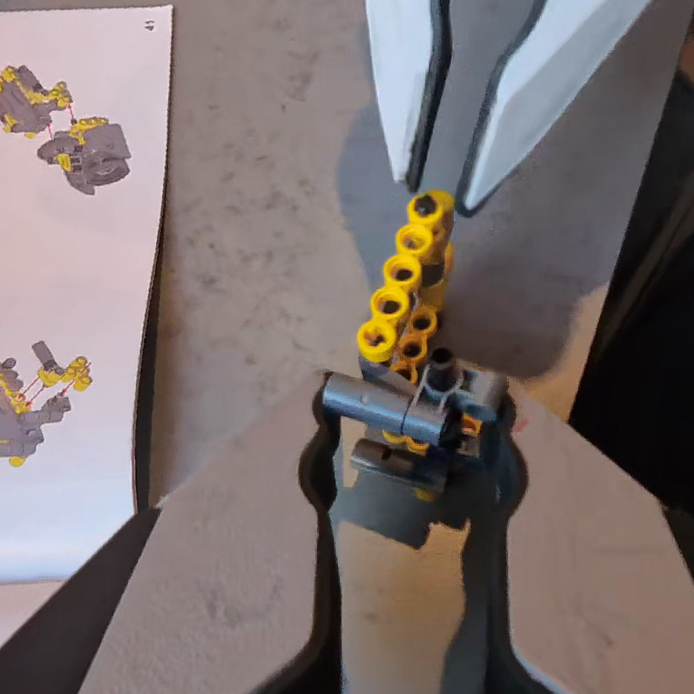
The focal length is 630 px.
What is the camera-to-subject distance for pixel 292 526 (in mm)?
89

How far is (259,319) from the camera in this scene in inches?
7.17

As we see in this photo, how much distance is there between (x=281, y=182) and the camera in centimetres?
20.1

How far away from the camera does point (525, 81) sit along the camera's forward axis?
123 millimetres

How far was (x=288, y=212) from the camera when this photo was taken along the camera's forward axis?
0.20 m

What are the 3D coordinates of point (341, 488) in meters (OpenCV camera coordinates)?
(-0.001, 0.037, 0.159)

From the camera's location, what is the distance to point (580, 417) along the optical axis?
205mm

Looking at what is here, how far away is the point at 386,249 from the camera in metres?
0.19

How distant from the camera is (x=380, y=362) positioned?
0.13 m

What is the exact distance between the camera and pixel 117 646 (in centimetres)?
7.2
